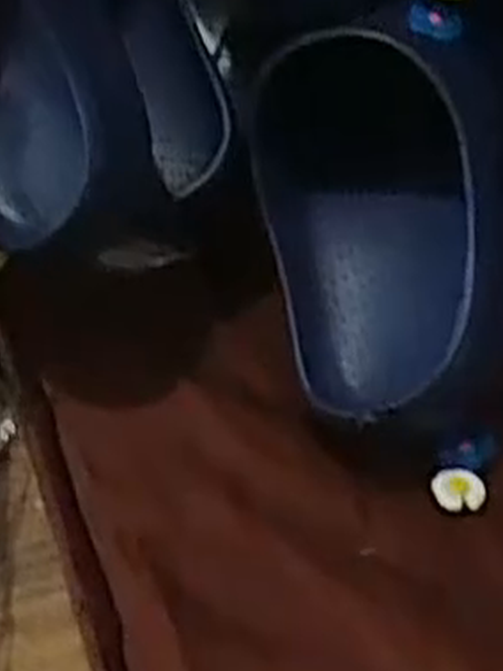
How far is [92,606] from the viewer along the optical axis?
1.572 ft

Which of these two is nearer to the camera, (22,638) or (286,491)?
(22,638)

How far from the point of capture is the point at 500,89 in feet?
1.855

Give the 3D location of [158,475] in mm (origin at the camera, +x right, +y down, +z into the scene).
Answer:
(-40, 60, 524)

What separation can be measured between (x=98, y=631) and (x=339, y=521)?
110 millimetres

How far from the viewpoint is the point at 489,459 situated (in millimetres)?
524

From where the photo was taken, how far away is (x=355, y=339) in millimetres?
544

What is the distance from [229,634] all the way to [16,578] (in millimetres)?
90

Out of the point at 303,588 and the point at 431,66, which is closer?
the point at 303,588

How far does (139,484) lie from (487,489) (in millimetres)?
145

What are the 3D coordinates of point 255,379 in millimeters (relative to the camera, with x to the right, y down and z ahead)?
(2, 21, 567)

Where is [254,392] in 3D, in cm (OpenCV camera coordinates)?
(0.1, 2.6, 56.2)

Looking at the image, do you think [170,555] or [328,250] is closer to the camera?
[170,555]

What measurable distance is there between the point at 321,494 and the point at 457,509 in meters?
0.056

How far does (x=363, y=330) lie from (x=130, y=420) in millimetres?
111

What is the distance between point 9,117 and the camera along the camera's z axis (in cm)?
52.9

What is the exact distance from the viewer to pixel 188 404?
1.814 ft

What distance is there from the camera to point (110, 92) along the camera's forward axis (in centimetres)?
54.1

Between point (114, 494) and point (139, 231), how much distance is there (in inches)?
4.97

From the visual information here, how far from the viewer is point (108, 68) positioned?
53.6 centimetres

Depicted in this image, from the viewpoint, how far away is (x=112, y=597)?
19.09 inches
